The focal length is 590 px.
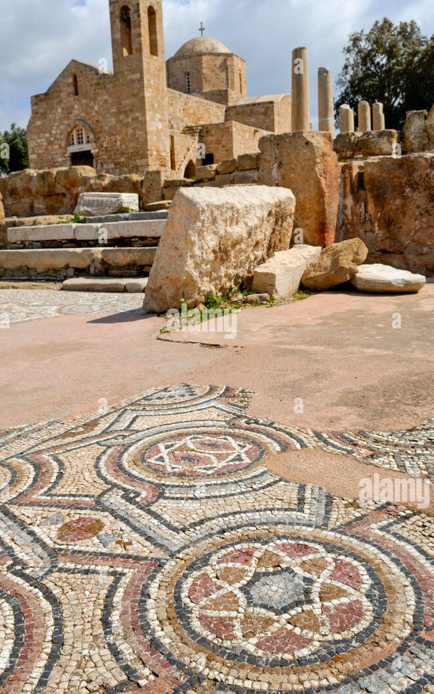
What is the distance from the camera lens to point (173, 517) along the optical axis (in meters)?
2.00

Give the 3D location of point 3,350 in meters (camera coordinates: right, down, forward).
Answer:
(-1.75, 0.03, 4.77)

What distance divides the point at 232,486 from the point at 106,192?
1335 centimetres

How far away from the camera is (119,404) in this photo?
323 cm

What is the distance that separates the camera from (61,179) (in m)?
15.3

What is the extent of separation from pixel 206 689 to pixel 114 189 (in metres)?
15.0

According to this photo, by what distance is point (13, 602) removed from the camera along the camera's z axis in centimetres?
158

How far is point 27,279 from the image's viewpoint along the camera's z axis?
10533mm

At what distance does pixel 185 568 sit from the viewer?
170 centimetres

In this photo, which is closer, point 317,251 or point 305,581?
point 305,581

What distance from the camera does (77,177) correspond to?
15.0 meters

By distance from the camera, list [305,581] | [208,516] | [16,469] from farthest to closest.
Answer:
[16,469], [208,516], [305,581]

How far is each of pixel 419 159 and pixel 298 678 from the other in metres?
7.53

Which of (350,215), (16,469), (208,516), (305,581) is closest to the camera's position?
(305,581)

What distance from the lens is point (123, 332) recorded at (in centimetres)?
525

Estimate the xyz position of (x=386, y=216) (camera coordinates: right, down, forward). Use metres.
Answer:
(2.31, -1.78, 8.12)

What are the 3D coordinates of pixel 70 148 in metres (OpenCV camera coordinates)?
(-6.67, -9.00, 26.58)

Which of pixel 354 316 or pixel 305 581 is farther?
pixel 354 316

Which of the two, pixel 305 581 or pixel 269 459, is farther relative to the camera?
pixel 269 459

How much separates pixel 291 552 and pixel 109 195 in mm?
11665

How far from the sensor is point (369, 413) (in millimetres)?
2962

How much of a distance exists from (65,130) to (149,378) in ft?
84.4

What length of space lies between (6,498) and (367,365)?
247cm
